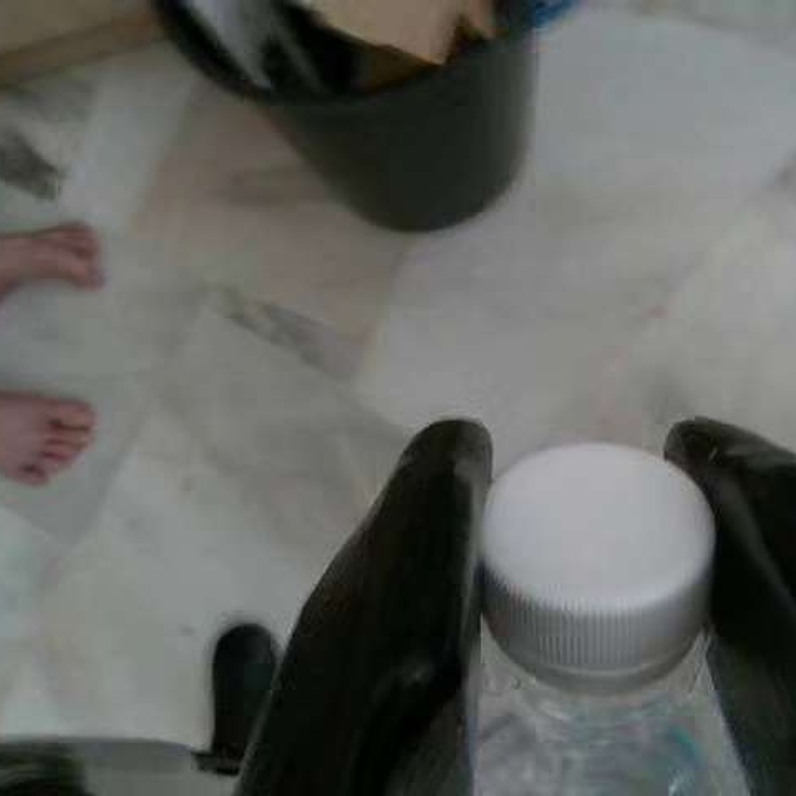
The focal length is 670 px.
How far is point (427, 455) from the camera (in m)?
0.076
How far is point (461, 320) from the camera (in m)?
0.710
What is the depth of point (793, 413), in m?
0.657
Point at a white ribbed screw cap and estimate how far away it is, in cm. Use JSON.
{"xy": [597, 566], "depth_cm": 7.1}
